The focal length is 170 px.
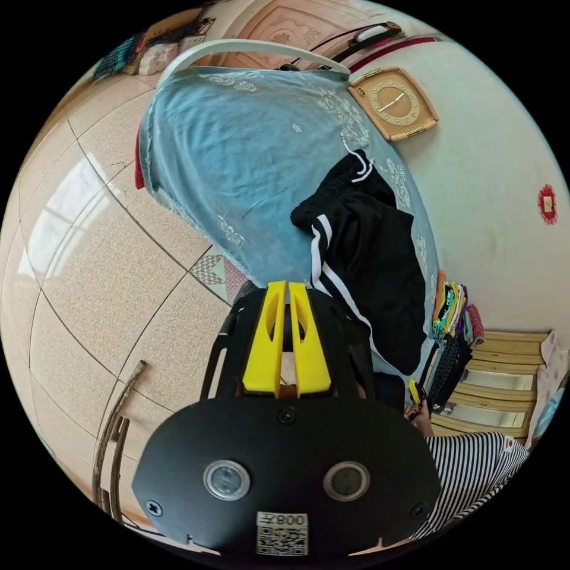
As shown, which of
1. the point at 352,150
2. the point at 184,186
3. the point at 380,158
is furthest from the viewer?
the point at 380,158

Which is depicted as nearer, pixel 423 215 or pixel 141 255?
pixel 141 255

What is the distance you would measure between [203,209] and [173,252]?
1.544ft

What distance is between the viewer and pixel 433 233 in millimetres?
1011

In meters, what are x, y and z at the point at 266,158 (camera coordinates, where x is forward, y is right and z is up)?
(0.256, -0.040, 0.245)

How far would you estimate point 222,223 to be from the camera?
0.380m

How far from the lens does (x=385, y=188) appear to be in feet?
1.314

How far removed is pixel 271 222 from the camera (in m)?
0.293

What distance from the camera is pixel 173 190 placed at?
342 millimetres

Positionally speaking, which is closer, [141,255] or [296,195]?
[296,195]

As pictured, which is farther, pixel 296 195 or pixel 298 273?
pixel 298 273

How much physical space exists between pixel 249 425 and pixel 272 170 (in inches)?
13.60

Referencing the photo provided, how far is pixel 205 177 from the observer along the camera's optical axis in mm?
250

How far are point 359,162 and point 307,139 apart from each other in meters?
0.166

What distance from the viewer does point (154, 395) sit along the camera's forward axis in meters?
0.633

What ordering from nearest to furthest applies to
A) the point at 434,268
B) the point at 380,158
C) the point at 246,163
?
the point at 246,163 → the point at 380,158 → the point at 434,268

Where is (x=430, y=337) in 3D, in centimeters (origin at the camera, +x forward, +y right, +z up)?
(100.7, 113.4, -38.0)

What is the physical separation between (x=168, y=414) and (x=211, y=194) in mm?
1142

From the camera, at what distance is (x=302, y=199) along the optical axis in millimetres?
298

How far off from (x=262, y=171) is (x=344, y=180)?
201 millimetres

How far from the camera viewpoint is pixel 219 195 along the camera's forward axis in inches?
10.77

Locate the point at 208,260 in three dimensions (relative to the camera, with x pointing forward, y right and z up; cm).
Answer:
(77.8, -39.7, 14.4)

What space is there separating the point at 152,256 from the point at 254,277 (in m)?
0.539
